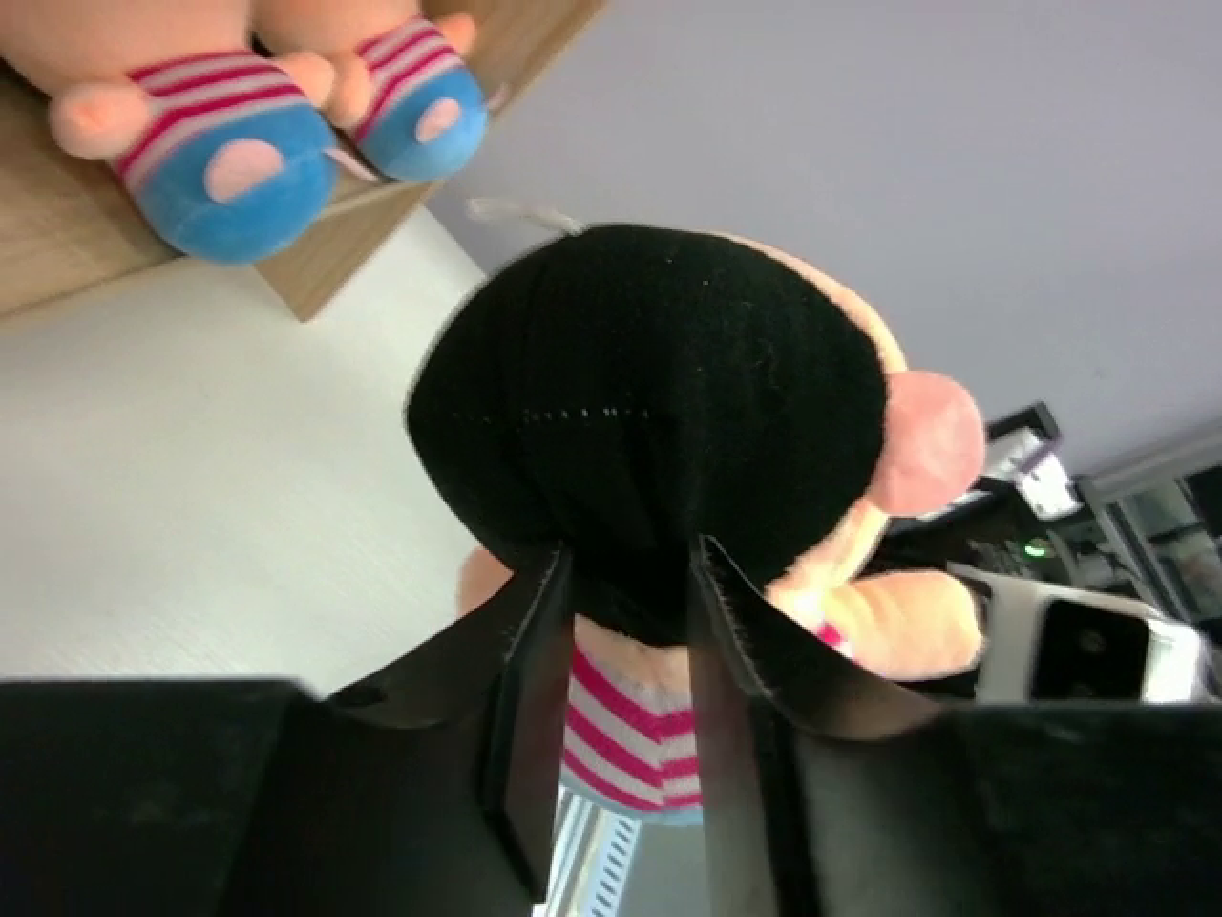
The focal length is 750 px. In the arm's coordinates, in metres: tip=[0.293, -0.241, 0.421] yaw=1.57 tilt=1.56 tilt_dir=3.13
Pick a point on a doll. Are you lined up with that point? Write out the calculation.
Doll: pixel (646, 390)
Going straight down, the gripper lands at: (93, 859)
Error right in the picture ≈ -0.012 m (measured parallel to the ground, though from here the point appears right of the landing spot)
Error up in the picture ≈ 0.024 m
Picture right, in the arm's axes = (cos(yaw), sin(yaw)) = (cos(1.57), sin(1.57)) = (0.001, 1.000)
Picture up, in the arm's axes = (-sin(yaw), cos(yaw)) = (-1.000, 0.001)
Move = error right × picture right + error up × picture up = -0.012 × (0.001, 1.000) + 0.024 × (-1.000, 0.001) = (-0.024, -0.012) m
Goal = tip + move = (0.293, -0.241) + (-0.024, -0.012) = (0.269, -0.253) m
Length of the move = √((-0.024)² + (-0.012)²) = 0.027 m
Lined up (within 0.02 m)? 0.027 ≥ 0.02, so no
